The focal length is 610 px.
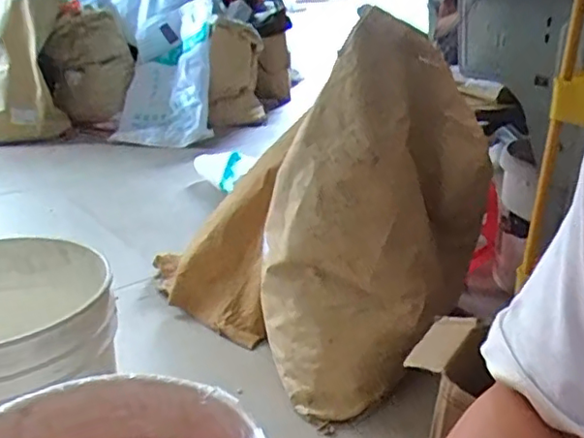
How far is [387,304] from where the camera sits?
3.451ft

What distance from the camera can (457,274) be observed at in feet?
3.809

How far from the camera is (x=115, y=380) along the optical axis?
0.624m

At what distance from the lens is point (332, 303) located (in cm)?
103.6

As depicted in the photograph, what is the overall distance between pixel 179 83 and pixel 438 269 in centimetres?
194.9

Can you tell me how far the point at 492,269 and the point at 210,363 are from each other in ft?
2.384

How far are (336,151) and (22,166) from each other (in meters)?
1.584

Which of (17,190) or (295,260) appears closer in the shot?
(295,260)

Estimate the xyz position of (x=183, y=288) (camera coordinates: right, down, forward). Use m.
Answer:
(-0.241, 0.154, 1.353)

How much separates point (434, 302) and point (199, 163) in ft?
3.865

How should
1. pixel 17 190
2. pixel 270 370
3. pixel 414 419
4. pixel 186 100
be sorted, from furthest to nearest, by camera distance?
pixel 186 100 → pixel 17 190 → pixel 270 370 → pixel 414 419

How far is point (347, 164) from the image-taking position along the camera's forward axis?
99.1cm

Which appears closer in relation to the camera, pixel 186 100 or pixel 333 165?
pixel 333 165

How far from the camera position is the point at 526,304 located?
336 mm

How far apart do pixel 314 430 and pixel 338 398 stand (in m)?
0.067

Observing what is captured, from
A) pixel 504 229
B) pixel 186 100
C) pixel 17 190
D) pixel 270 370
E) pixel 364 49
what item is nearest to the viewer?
pixel 364 49

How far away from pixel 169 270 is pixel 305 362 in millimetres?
489

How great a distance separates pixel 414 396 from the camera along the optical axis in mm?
1071

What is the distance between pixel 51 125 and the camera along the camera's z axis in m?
2.356

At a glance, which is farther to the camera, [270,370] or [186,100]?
[186,100]

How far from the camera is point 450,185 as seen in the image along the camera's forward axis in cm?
102.4

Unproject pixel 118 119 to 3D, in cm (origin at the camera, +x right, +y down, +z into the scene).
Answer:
(-75.1, -43.1, 263.2)

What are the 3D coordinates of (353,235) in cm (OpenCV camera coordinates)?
(10.4, 2.8, 101.1)
